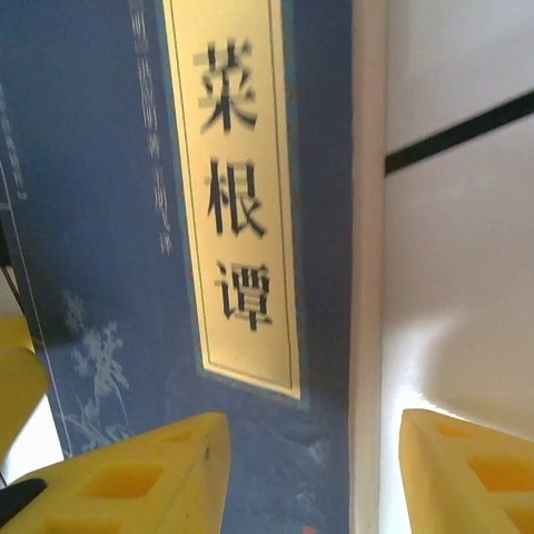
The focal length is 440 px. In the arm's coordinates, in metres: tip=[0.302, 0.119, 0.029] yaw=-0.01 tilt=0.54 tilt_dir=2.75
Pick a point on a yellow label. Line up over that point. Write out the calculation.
Yellow label: at (227, 58)
Going straight down, the gripper lands at: (334, 410)
Offset right in the picture ≈ -0.021 m
Offset up in the picture ≈ 0.077 m
Picture right, in the arm's axes = (cos(yaw), sin(yaw)) = (cos(-0.01), sin(-0.01)) = (1.000, -0.010)
Picture up, in the arm's axes = (-sin(yaw), cos(yaw)) = (0.010, 1.000)
Move = offset right × picture right + offset up × picture up = -0.021 × (1.000, -0.010) + 0.077 × (0.010, 1.000) = (-0.020, 0.077) m
New position = tip + move = (0.302, 0.119) + (-0.020, 0.077) = (0.282, 0.196) m
Length of the move = √((-0.020)² + 0.077²) = 0.080 m
Lined up before moving (within 0.02 m)? 0.080 ≥ 0.02, so no
